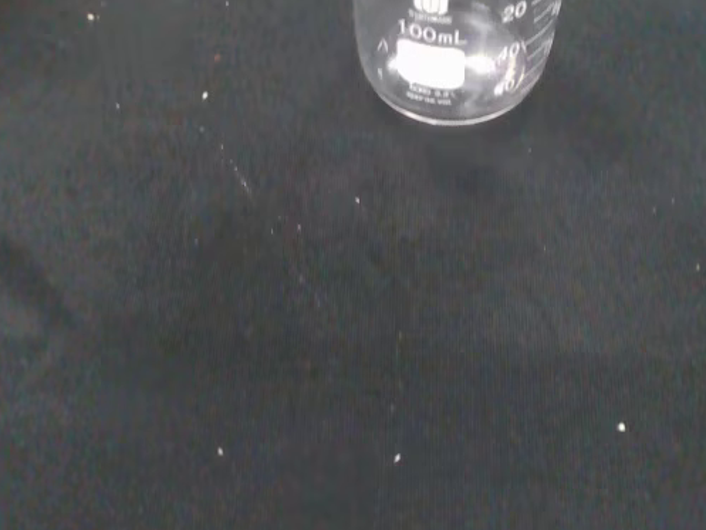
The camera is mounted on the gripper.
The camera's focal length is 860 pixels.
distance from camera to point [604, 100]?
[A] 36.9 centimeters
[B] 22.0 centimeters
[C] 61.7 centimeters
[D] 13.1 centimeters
[B] 22.0 centimeters
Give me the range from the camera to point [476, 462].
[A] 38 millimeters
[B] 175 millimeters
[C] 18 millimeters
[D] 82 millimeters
[B] 175 millimeters
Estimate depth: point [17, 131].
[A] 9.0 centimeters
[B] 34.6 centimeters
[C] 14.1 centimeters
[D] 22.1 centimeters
[D] 22.1 centimeters
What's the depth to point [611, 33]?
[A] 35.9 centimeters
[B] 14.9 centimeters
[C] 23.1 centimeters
[C] 23.1 centimeters
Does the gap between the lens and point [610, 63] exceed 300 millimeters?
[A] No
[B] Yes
[A] No
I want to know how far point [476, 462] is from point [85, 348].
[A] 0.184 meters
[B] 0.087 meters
[B] 0.087 meters
